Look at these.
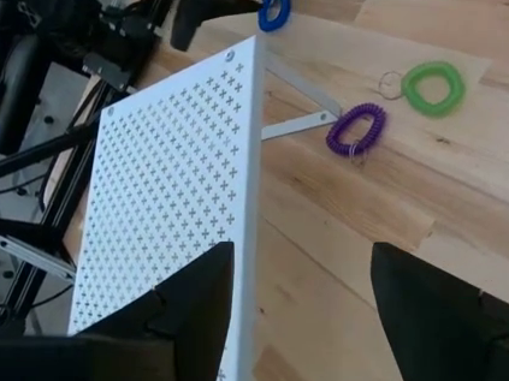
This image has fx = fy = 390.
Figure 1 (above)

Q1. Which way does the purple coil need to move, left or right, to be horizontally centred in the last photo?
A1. left

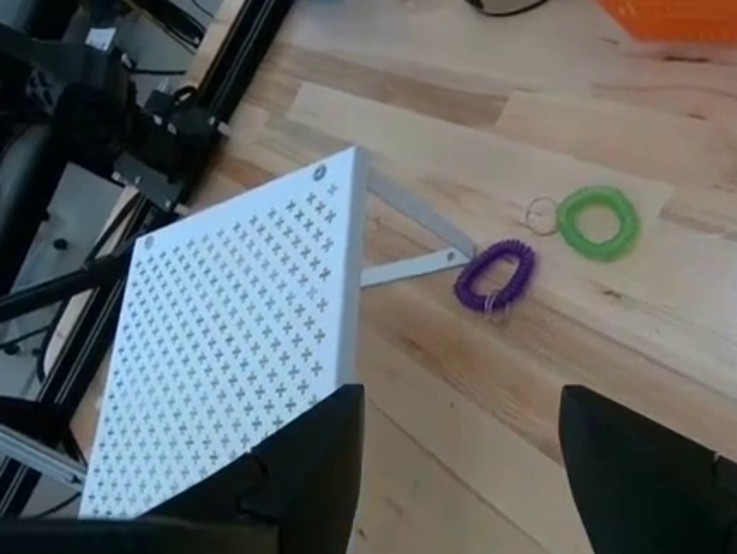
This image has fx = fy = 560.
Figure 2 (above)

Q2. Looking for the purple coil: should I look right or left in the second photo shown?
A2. right

